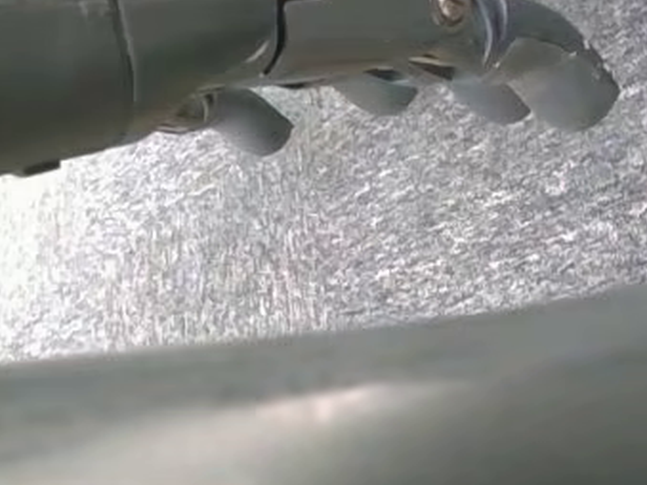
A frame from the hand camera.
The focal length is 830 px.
Prompt: Compute the depth of the point at (420, 275) in camera coordinates. In cm, please.
Response: About 54.6 cm

Prompt: depth of the point at (533, 165)
In cm, please.
Response: About 51.8 cm

Prompt: Depth estimate for the point at (216, 304), please. In cm, please.
Response: About 65.4 cm

Prompt: How far from the point at (216, 304) is the point at (233, 262)? In cm, please.
Response: About 3.6 cm

